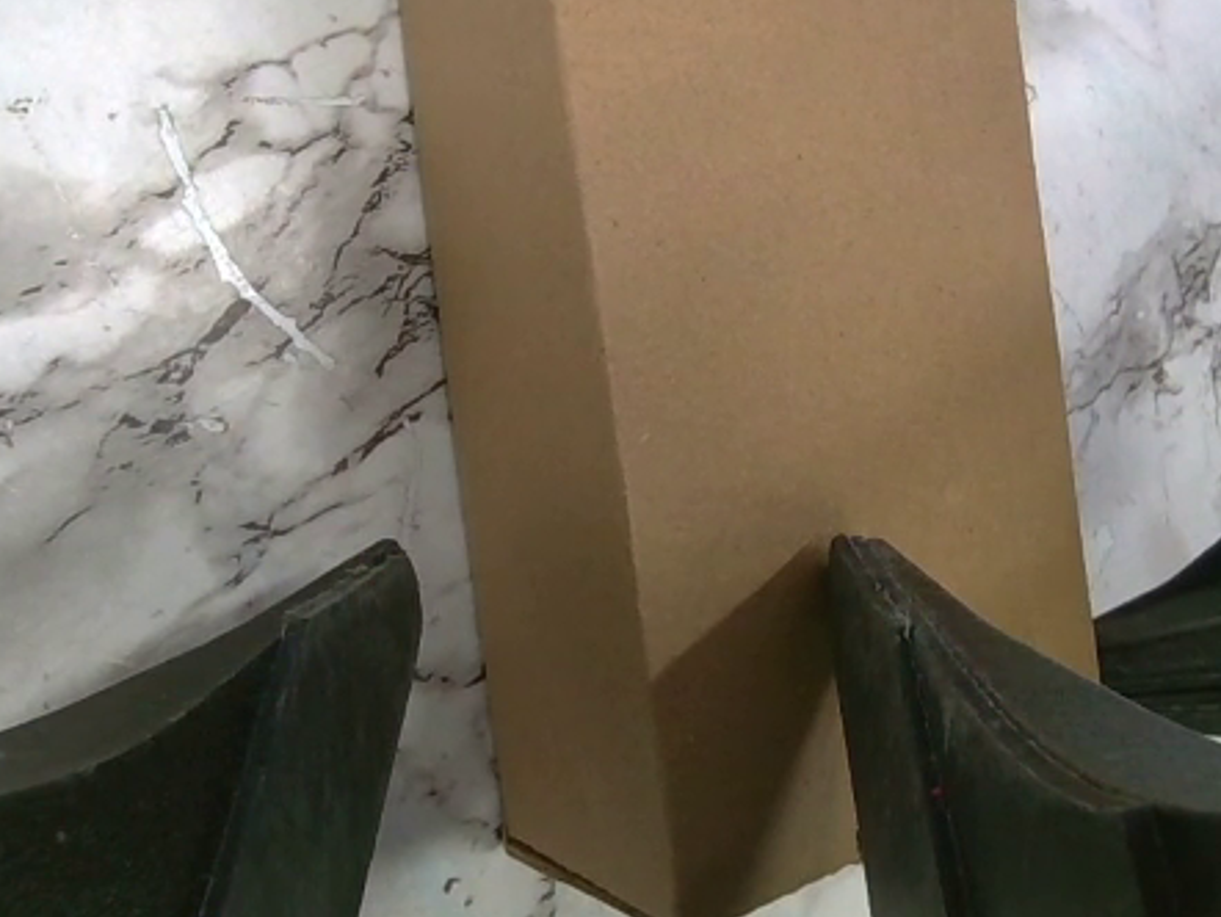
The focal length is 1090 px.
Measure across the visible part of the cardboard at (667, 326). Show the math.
True size ≈ 9.7 cm
Endpoints: (447, 354), (1044, 279)
Apparent size = √((1044 - 447)² + (354 - 279)²) = 602 px
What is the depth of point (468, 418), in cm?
16.8
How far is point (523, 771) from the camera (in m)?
0.165
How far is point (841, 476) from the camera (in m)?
0.151
